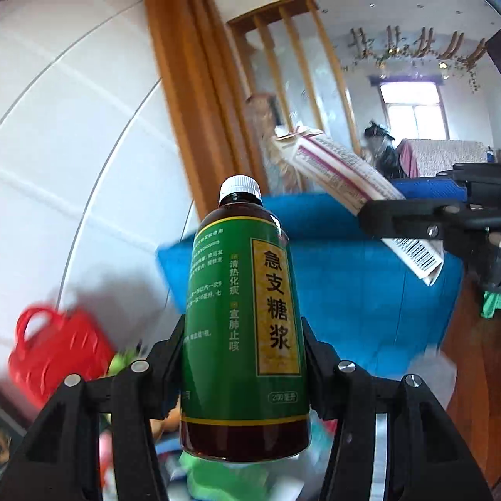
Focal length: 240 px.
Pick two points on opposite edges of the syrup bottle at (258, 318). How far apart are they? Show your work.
True size ≈ 4.7 cm
Endpoints: (185, 319), (301, 318)
Apparent size = √((301 - 185)² + (319 - 318)²) = 116 px
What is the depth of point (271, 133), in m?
1.275
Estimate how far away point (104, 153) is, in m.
0.642
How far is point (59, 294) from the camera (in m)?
0.548
